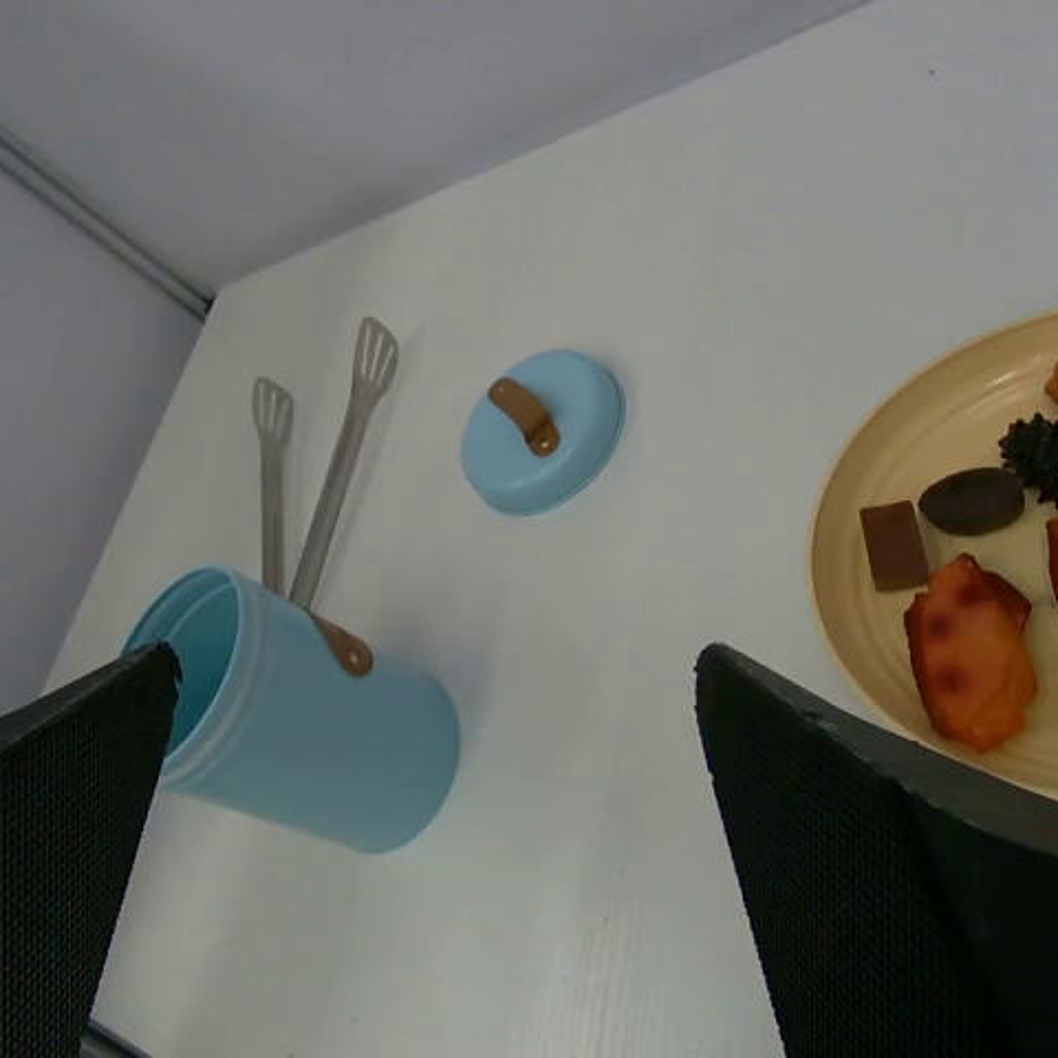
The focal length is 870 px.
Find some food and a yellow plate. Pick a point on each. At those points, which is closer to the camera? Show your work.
Food: pixel (973, 671), depth ≈ 30.6 cm
Yellow plate: pixel (940, 428), depth ≈ 37.2 cm
Depths: 30.6 < 37.2
Closer: food
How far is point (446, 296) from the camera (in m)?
0.69
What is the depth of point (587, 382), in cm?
50.6
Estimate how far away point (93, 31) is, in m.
0.74
